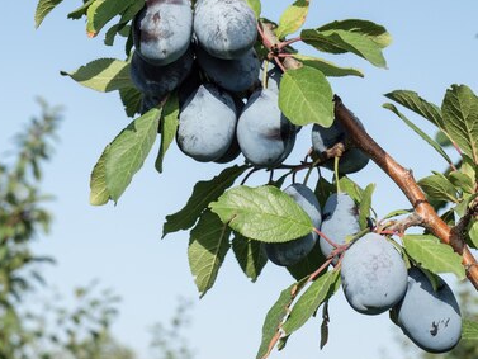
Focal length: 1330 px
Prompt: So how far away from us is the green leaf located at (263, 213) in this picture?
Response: Roughly 73.9cm from the viewpoint.

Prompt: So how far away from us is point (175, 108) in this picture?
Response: Roughly 76.8cm from the viewpoint.

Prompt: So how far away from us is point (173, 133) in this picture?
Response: Roughly 76.5cm from the viewpoint.

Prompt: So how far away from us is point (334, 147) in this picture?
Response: Roughly 76.5cm from the viewpoint.

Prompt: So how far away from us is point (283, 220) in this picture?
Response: Roughly 73.8cm from the viewpoint.

